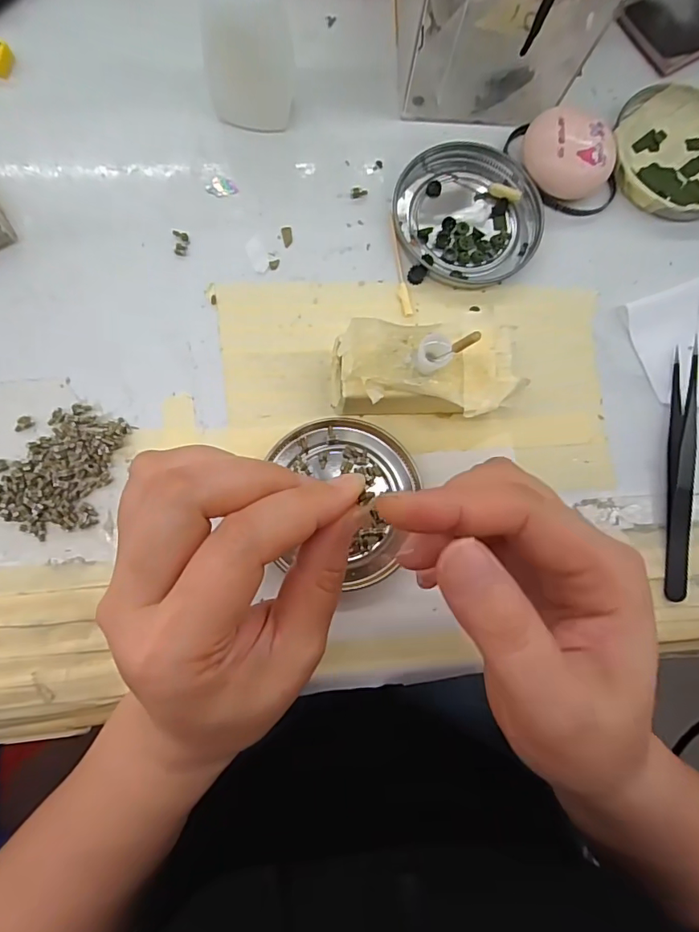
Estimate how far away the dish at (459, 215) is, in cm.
26.9
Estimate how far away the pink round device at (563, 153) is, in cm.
26.9
